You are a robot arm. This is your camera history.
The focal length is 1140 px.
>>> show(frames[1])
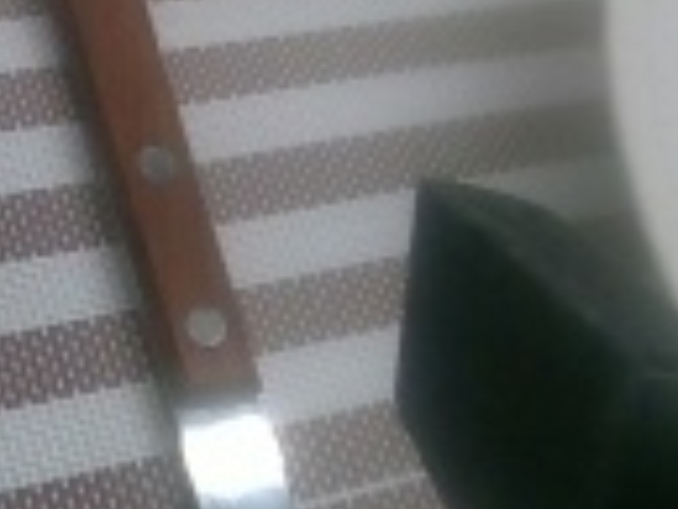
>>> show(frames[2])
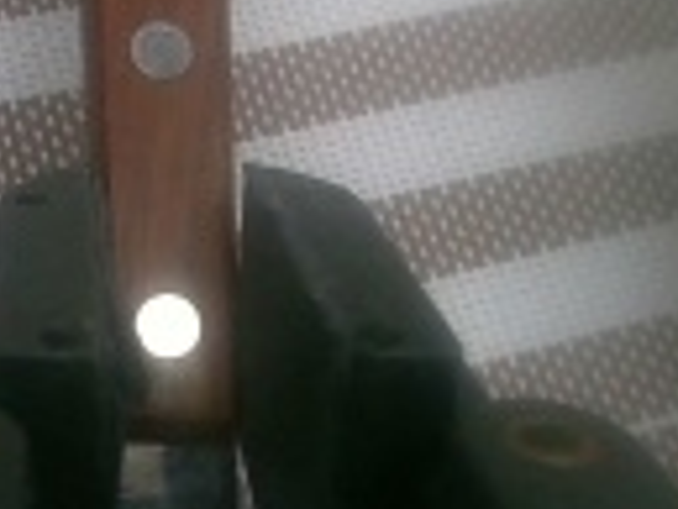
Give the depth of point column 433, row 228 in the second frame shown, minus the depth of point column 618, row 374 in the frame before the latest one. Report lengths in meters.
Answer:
0.065 meters.
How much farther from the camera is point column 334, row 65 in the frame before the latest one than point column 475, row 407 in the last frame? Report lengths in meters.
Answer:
0.127 meters.
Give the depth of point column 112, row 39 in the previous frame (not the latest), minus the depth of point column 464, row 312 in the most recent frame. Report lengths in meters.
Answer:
0.037 meters.
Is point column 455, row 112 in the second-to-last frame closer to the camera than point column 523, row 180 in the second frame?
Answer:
No.
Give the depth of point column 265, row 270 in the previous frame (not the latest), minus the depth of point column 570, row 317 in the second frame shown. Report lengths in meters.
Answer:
0.034 meters.
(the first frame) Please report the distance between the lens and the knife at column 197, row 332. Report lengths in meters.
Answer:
Approx. 0.174 meters.
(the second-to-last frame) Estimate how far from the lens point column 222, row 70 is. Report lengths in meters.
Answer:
Approx. 0.200 meters.
